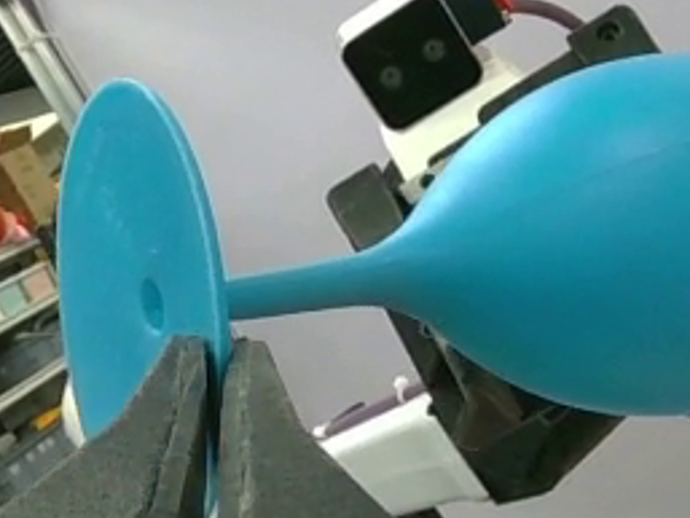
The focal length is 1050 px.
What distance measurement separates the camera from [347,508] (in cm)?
8.6

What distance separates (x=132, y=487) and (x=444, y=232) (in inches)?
3.37

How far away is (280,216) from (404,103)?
0.562m

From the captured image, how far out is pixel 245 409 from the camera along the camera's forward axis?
0.367ft

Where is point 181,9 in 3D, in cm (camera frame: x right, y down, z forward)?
(-14.7, -22.3, 92.0)

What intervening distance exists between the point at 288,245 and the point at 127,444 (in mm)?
852

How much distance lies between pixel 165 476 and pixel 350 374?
881mm

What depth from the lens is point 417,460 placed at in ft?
1.801

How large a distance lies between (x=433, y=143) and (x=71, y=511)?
324 mm

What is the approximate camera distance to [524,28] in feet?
2.696

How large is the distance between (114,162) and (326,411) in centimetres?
82.8

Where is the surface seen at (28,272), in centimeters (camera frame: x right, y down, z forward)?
(-135.0, 5.7, 435.9)

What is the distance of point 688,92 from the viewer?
0.552 feet

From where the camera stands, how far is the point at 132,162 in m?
0.170

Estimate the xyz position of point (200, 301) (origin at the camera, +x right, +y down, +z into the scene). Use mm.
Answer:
(-21, 6, 146)

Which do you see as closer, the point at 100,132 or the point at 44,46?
the point at 100,132

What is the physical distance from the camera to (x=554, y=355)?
164 mm

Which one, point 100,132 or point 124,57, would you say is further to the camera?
point 124,57

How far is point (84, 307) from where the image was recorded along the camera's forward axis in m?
0.191

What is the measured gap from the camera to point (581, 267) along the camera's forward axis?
158 mm
